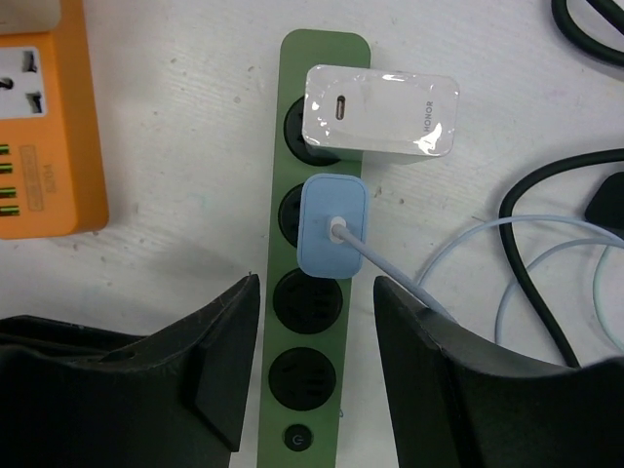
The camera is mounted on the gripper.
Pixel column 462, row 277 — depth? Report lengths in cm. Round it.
23

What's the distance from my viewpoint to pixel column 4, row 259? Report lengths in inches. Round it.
9

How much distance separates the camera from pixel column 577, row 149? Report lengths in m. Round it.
0.22

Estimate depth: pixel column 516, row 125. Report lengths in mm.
221

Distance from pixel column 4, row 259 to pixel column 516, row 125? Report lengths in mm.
316

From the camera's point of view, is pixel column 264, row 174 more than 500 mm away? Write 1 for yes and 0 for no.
0

